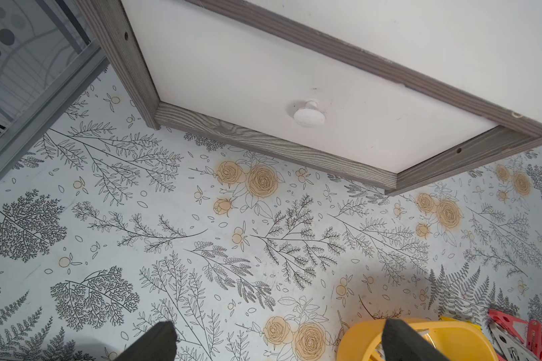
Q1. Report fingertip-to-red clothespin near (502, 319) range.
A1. 384 millimetres

